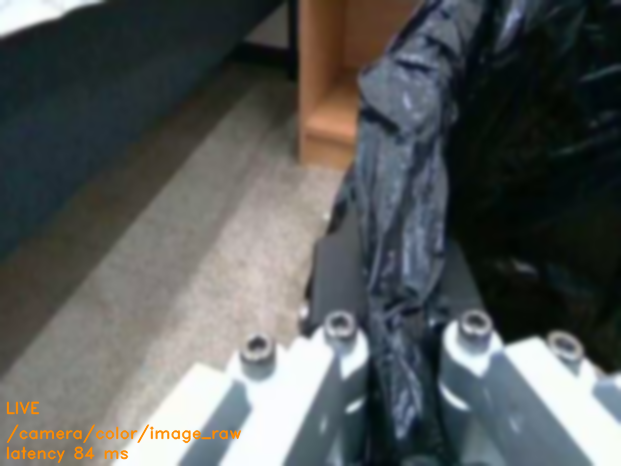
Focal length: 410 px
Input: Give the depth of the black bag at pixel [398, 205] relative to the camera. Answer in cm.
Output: 11 cm
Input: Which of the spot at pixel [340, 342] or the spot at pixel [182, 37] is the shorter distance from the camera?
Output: the spot at pixel [340, 342]
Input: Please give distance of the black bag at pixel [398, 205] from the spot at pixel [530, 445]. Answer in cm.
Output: 5 cm
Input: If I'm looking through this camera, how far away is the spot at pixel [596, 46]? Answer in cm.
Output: 15 cm
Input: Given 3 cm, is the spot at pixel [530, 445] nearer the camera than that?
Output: no
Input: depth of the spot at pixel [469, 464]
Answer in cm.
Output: 9 cm
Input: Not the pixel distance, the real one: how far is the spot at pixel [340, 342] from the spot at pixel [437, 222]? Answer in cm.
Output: 4 cm
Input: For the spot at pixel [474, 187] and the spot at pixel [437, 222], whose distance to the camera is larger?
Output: the spot at pixel [474, 187]
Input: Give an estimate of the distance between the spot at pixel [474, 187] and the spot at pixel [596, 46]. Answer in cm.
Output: 6 cm
